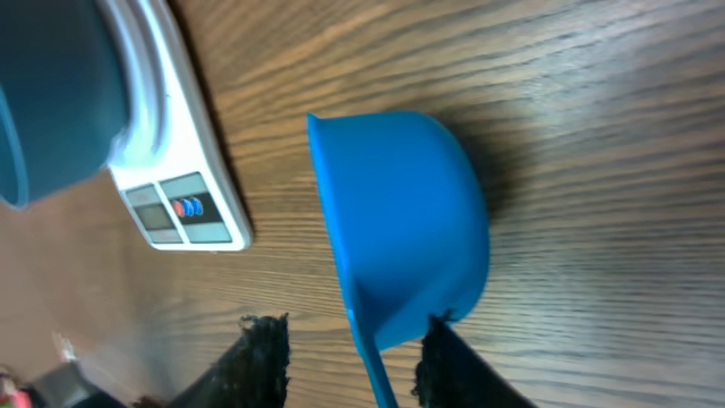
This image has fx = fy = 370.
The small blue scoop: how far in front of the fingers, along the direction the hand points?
2.2 centimeters
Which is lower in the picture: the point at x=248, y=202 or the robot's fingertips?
the robot's fingertips
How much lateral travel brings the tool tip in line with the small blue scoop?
right by 1.3 centimeters
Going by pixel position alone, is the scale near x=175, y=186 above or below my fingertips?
above
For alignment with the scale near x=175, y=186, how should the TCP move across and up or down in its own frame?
left by 13.7 centimeters, then down by 3.0 centimeters
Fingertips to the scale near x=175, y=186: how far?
22.6 centimeters
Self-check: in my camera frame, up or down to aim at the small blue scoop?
up
